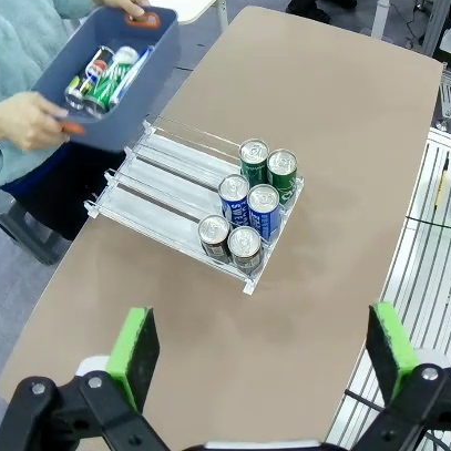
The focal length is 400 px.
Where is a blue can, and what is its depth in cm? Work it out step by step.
Pixel: (265, 209)
Endpoints: (249, 212), (279, 212)
Apparent size = 279 − 249 = 30 px
Physical size ≈ 5.0 cm
Distance = focal length × physical size ÷ apparent size = 400 × 5.0 ÷ 30 = 66.7 cm
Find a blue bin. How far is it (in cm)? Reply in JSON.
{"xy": [110, 29], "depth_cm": 74.1}
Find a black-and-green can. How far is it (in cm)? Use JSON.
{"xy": [282, 163], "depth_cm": 66.6}
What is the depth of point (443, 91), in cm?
196.5
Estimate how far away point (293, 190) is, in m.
0.736
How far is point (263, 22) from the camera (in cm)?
105.8
